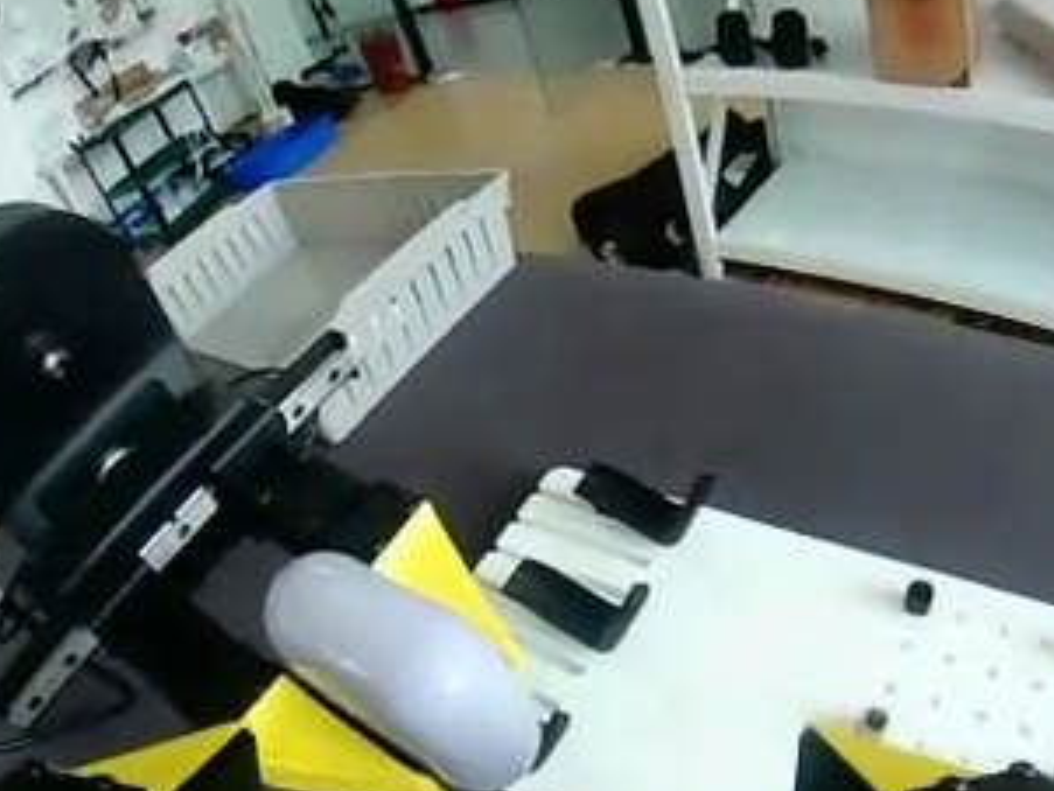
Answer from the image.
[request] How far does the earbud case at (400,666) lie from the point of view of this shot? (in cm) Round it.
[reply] about 11 centimeters
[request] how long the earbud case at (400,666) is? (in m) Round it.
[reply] about 0.05 meters
